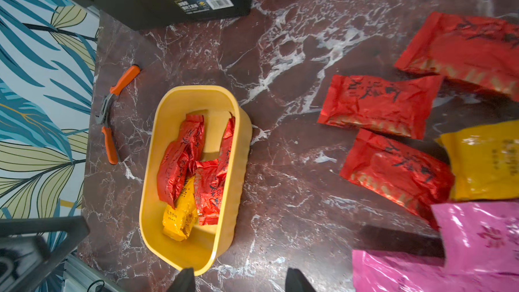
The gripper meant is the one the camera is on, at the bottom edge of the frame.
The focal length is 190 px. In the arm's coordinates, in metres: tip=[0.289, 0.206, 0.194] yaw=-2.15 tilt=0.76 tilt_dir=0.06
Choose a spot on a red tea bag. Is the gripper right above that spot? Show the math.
Red tea bag: pixel (374, 104)
Spot straight below the gripper: (308, 226)
Offset right in the picture ≈ 0.075 m
Offset up in the picture ≈ 0.124 m
Picture right, in the arm's axes = (cos(yaw), sin(yaw)) = (cos(-2.15), sin(-2.15)) = (-0.547, -0.837)
Picture up, in the arm's axes = (-sin(yaw), cos(yaw)) = (0.837, -0.547)
Move = offset right × picture right + offset up × picture up = 0.075 × (-0.547, -0.837) + 0.124 × (0.837, -0.547) = (0.063, -0.131) m
Target = tip + move = (0.289, 0.206) + (0.063, -0.131) = (0.352, 0.075) m
Distance to move = √(0.063² + (-0.131)²) = 0.145 m
Lined up (within 0.02 m)? 0.145 ≥ 0.02, so no
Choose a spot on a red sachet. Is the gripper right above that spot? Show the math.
Red sachet: pixel (386, 166)
Spot straight below the gripper: (308, 226)
Offset right in the picture ≈ 0.082 m
Offset up in the picture ≈ 0.065 m
Picture right, in the arm's axes = (cos(yaw), sin(yaw)) = (cos(-2.15), sin(-2.15)) = (-0.547, -0.837)
Picture up, in the arm's axes = (-sin(yaw), cos(yaw)) = (0.837, -0.547)
Move = offset right × picture right + offset up × picture up = 0.082 × (-0.547, -0.837) + 0.065 × (0.837, -0.547) = (0.010, -0.104) m
Target = tip + move = (0.289, 0.206) + (0.010, -0.104) = (0.299, 0.102) m
Distance to move = √(0.010² + (-0.104)²) = 0.104 m
Lined up (within 0.02 m)? 0.104 ≥ 0.02, so no
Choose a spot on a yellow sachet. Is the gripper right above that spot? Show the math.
Yellow sachet: pixel (179, 217)
Spot straight below the gripper: (308, 226)
Offset right in the picture ≈ -0.191 m
Offset up in the picture ≈ 0.003 m
Picture right, in the arm's axes = (cos(yaw), sin(yaw)) = (cos(-2.15), sin(-2.15)) = (-0.547, -0.837)
Picture up, in the arm's axes = (-sin(yaw), cos(yaw)) = (0.837, -0.547)
Move = offset right × picture right + offset up × picture up = -0.191 × (-0.547, -0.837) + 0.003 × (0.837, -0.547) = (0.107, 0.158) m
Target = tip + move = (0.289, 0.206) + (0.107, 0.158) = (0.396, 0.364) m
Distance to move = √(0.107² + 0.158²) = 0.191 m
Lined up (within 0.02 m)? 0.191 ≥ 0.02, so no
